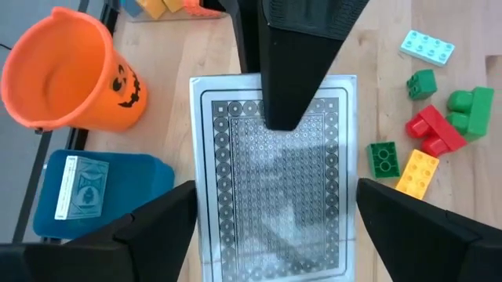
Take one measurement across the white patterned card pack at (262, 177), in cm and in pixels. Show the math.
Real size ≈ 6.6 cm
Opposite edges: (196, 178), (357, 177)
Apparent size = sqrt((357 - 196)^2 + (178 - 177)^2) = 161 px
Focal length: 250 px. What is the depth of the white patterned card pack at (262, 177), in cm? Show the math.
Distance = focal length * real size / apparent size = 250 * 6.6 / 161 = 10.2 cm
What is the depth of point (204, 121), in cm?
9.4
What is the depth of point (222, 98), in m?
0.094
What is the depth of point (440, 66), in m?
0.364
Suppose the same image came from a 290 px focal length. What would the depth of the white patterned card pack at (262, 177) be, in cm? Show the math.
Distance = focal length * real size / apparent size = 290 * 6.6 / 161 = 11.9 cm
